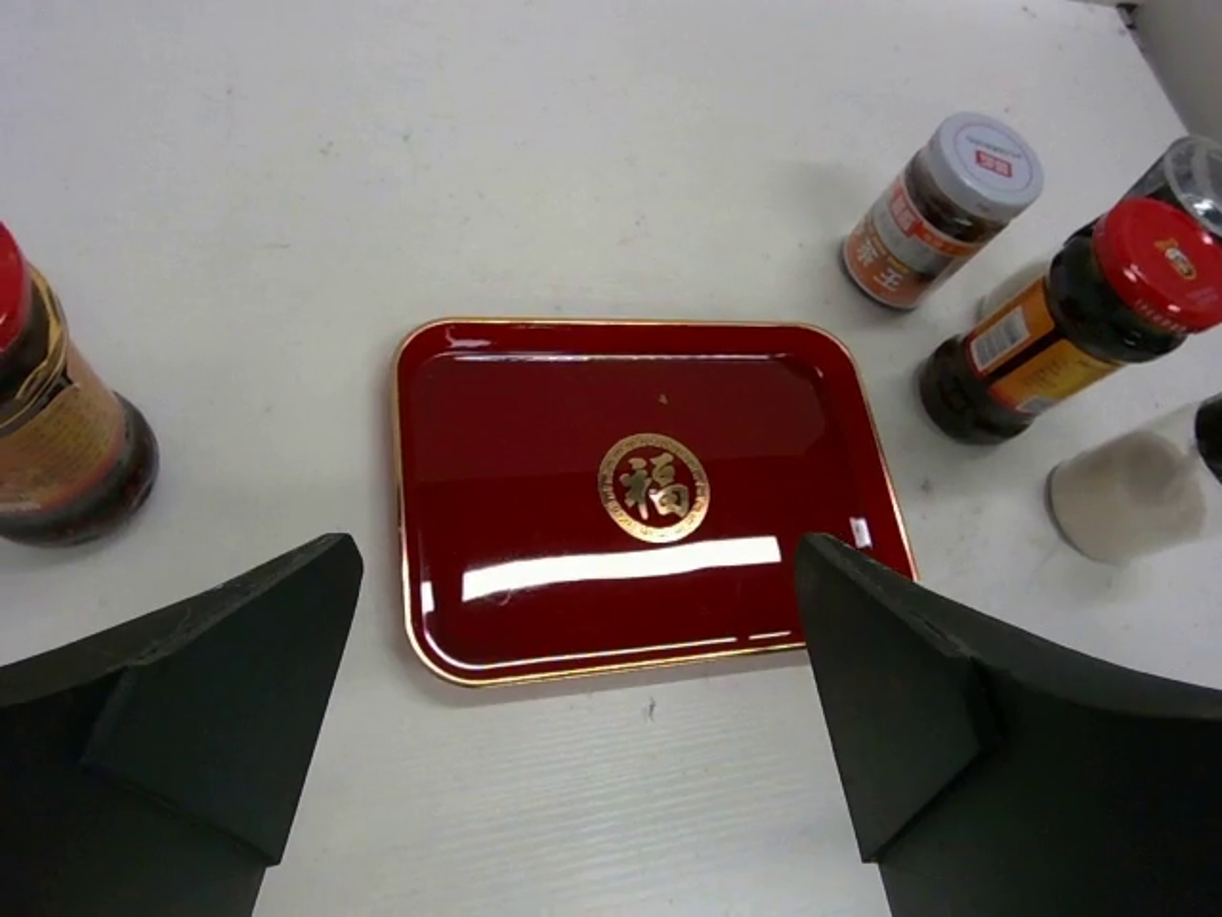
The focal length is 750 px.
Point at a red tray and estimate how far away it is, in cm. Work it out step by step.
Position in the image: (613, 482)
Endpoints: (402, 508), (885, 466)
Size in the image = √((885 − 402)² + (508 − 466)²) = 485 px
Actual size ≈ 23.7 cm
Depth = focal length × actual size ÷ size in the image = 750 × 23.7 ÷ 485 = 36.6 cm
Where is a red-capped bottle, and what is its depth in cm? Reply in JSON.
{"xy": [1131, 285], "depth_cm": 30.2}
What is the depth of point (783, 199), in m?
0.458
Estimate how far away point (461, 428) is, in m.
0.340
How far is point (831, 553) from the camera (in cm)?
13.0
